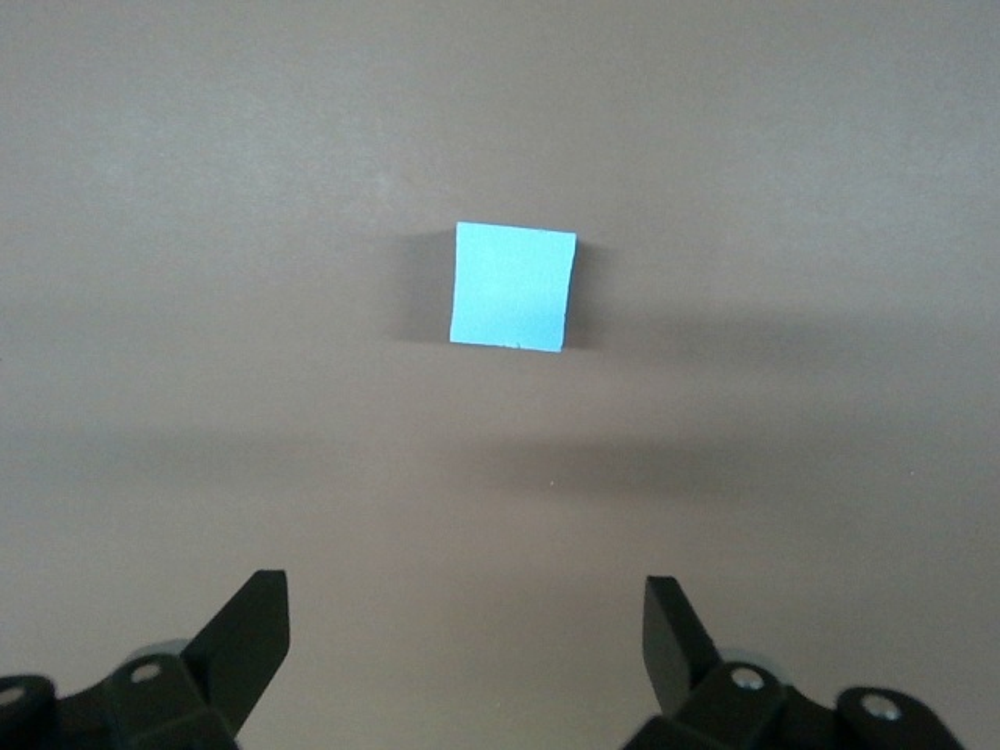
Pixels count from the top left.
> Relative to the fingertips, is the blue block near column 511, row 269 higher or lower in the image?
Higher.
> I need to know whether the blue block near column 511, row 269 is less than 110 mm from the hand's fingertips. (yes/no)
No.
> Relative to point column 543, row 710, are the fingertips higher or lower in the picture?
Higher.
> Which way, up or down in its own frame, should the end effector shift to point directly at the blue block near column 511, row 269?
Up.
